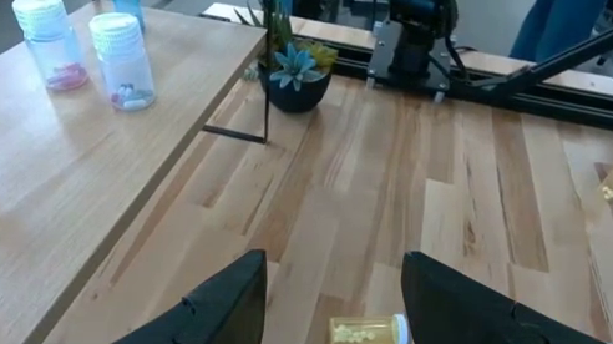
Query: Would a student be correct in claiming the camera is closer to the white cap at (x=41, y=14) than to the green plant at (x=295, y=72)?
Result: yes
Query: Which side edge of the image is the white-capped bottle at (x=116, y=29) not nearer to than the green plant, right or left?
Result: right
Query: From the camera's view, the green plant is not on which side of the white cap at (x=41, y=14): left or right?
Result: left
Query: After turning the printed photo 180 degrees, which side of the white-capped bottle at (x=116, y=29) is the pale yellow bottle at (x=356, y=332) on, left or right?
Result: left
Query: If the camera were focused on the green plant, would switching to the white cap at (x=41, y=14) mean focusing farther away?
Result: no
Query: In standard image coordinates, where y grows downward, which of the white cap at (x=41, y=14) or the pale yellow bottle at (x=356, y=332) has the smaller y value?
Result: the white cap
